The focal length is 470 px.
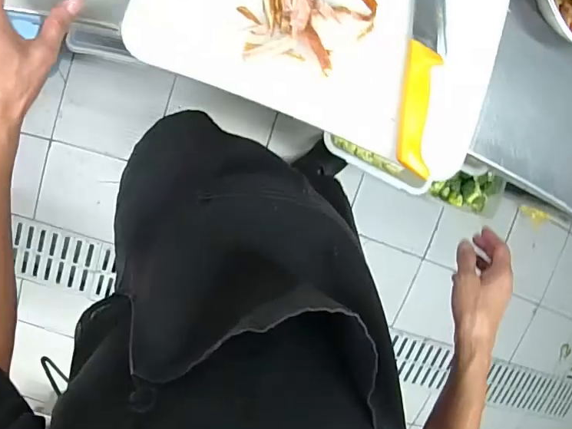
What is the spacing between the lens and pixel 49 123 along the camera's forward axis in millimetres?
1230

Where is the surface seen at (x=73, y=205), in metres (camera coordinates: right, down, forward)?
(-0.623, -0.035, 1.297)

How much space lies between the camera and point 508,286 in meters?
0.475

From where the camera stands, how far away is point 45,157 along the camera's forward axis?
4.134ft

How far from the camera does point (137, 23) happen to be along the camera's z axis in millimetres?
432

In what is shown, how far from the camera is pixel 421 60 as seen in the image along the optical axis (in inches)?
18.46

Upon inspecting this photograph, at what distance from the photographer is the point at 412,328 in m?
1.580

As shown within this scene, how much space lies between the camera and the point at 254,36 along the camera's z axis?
0.449 meters

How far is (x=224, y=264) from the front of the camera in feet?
1.255

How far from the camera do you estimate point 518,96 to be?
0.554 metres
